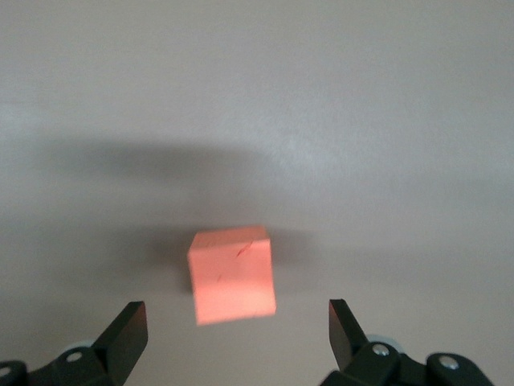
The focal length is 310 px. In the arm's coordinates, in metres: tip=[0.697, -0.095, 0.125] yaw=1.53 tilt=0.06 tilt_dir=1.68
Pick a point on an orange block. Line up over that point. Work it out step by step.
Orange block: pixel (233, 275)
Spot straight below the gripper: (237, 262)
Gap right in the picture ≈ -0.004 m
Gap up in the picture ≈ -0.010 m
Picture right, in the arm's axes = (cos(yaw), sin(yaw)) = (cos(1.53), sin(1.53)) = (0.041, 0.999)
Picture up, in the arm's axes = (-sin(yaw), cos(yaw)) = (-0.999, 0.041)
Move = gap right * picture right + gap up * picture up = -0.004 * (0.041, 0.999) + (-0.010) * (-0.999, 0.041) = (0.010, -0.004) m
New position = tip + move = (0.697, -0.095) + (0.010, -0.004) = (0.707, -0.099) m
Distance to move = sqrt(0.010^2 + (-0.004)^2) = 0.011 m
Lined up before the move (within 0.02 m)? 0.011 < 0.02, so yes
